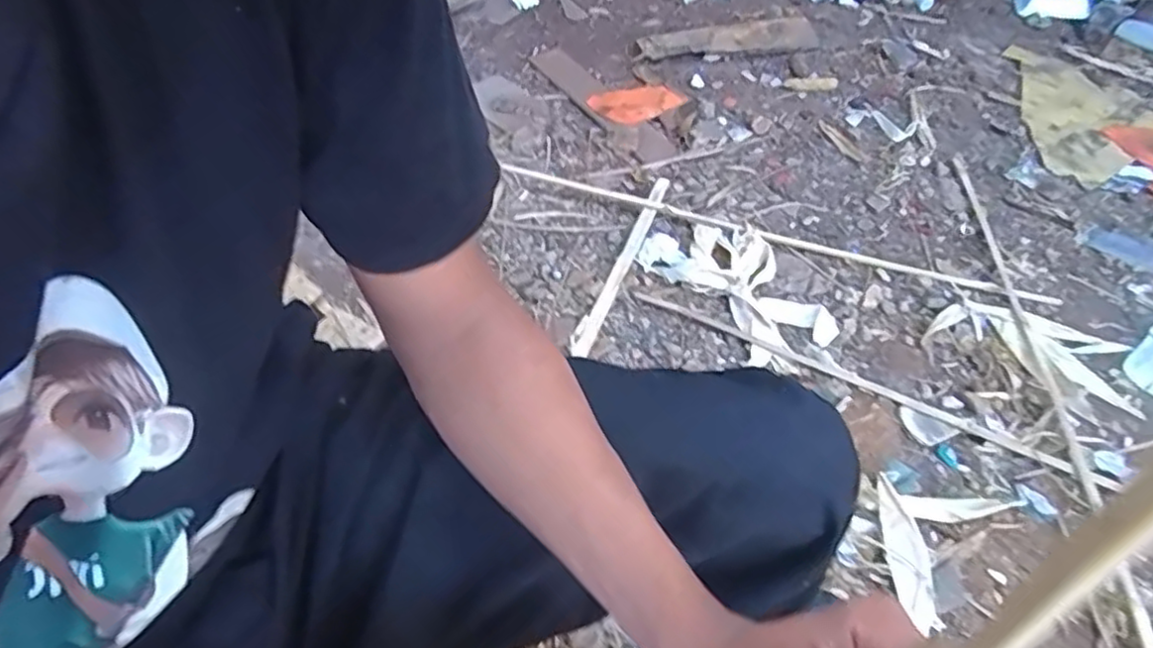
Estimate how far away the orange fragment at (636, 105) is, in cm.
151.0
